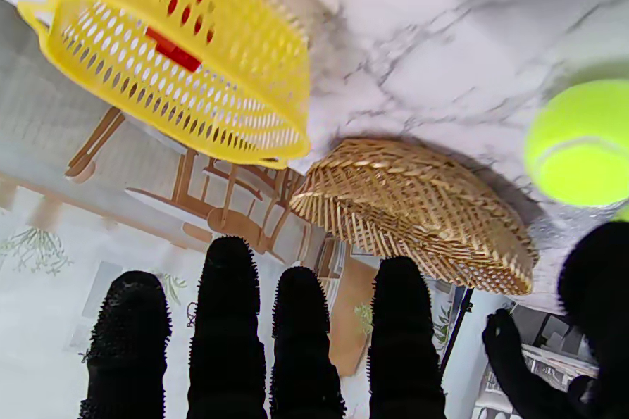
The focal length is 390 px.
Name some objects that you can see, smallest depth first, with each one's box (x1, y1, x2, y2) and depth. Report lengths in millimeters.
- woven wicker basket: [291, 139, 538, 295]; 323 mm
- wooden chair: [65, 107, 125, 184]; 612 mm
- green plant: [154, 272, 187, 308]; 712 mm
- green plant: [354, 303, 373, 336]; 1204 mm
- green plant: [434, 304, 451, 346]; 1477 mm

